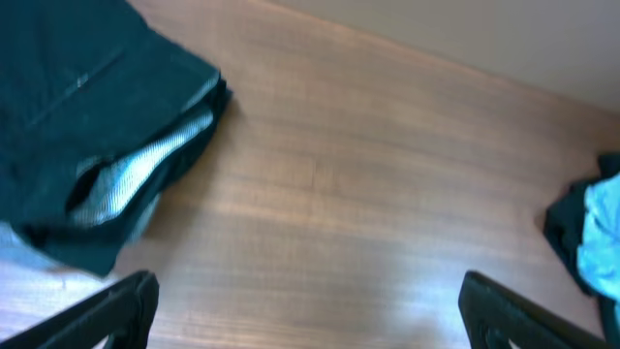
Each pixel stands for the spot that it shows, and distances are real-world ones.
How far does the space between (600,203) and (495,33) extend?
1.223 ft

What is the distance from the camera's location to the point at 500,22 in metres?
0.54

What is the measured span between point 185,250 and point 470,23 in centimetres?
58.0

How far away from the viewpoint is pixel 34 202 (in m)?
0.23

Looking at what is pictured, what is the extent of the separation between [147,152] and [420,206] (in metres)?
0.38

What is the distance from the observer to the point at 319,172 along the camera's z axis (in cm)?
45.4

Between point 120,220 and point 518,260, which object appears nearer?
point 120,220

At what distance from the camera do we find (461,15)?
0.53m

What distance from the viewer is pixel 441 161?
0.53 m

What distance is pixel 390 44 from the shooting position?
0.59 m

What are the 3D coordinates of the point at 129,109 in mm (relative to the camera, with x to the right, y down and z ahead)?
(-183, -67, 315)

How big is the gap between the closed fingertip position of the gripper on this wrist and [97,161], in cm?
25.6

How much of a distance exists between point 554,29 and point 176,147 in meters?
0.64

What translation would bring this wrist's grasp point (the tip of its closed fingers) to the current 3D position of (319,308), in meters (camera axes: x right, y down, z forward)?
(0.012, 0.132, 0.295)

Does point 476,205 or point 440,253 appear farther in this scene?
point 476,205

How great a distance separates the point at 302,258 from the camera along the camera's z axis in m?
0.41

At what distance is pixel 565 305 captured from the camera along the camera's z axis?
0.50 metres

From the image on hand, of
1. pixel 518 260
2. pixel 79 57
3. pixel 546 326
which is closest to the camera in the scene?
pixel 546 326

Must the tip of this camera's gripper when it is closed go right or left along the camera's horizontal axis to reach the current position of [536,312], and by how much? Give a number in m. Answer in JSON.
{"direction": "right", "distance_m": 0.050}

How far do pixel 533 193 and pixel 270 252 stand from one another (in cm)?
49.0

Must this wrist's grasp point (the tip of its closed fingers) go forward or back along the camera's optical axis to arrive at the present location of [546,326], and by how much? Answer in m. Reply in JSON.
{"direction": "back", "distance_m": 0.033}

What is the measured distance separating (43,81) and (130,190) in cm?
14.3

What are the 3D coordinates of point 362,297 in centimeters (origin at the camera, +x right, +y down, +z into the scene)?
(6.8, 15.9, 41.1)

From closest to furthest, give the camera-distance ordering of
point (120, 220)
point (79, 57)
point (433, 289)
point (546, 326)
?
1. point (546, 326)
2. point (120, 220)
3. point (79, 57)
4. point (433, 289)

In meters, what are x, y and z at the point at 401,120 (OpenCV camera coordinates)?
(0.153, -0.092, 0.531)

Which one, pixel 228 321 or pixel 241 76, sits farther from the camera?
pixel 241 76

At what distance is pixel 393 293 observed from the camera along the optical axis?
16.74 inches
